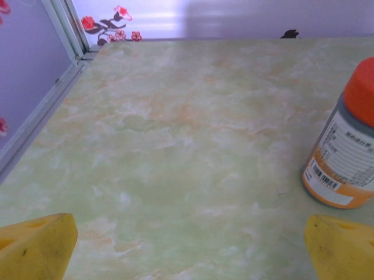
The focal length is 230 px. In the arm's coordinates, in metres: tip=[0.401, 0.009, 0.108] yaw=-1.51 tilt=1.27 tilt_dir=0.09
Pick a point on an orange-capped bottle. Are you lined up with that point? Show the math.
Orange-capped bottle: pixel (345, 152)
Where the gripper would land if lowered straight down: (197, 271)
Gap right in the image ≈ 0.097 m
Gap up in the image ≈ 0.053 m
Image right, in the arm's axes = (cos(yaw), sin(yaw)) = (cos(-1.51), sin(-1.51)) = (0.061, -0.998)
Image up, in the arm's axes = (-sin(yaw), cos(yaw)) = (0.998, 0.061)
Move = gap right × image right + gap up × image up = 0.097 × (0.061, -0.998) + 0.053 × (0.998, 0.061) = (0.059, -0.094) m
Goal = tip + move = (0.401, 0.009) + (0.059, -0.094) = (0.460, -0.085) m
Distance to move = √(0.059² + (-0.094)²) = 0.111 m
Lined up (within 0.02 m)? 0.111 ≥ 0.02, so no
